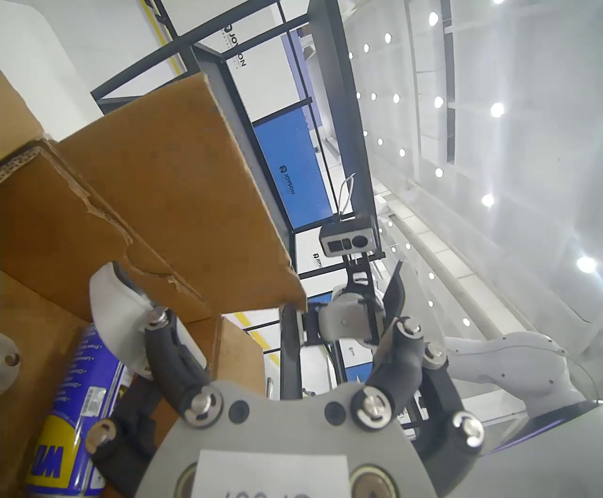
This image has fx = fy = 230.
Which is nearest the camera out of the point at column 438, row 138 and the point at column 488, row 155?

the point at column 488, row 155

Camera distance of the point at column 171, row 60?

2.12 metres

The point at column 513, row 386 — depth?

0.35 metres

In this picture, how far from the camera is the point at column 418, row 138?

4.39 metres

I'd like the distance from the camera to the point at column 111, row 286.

0.08 metres

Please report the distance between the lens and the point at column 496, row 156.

3.25 metres

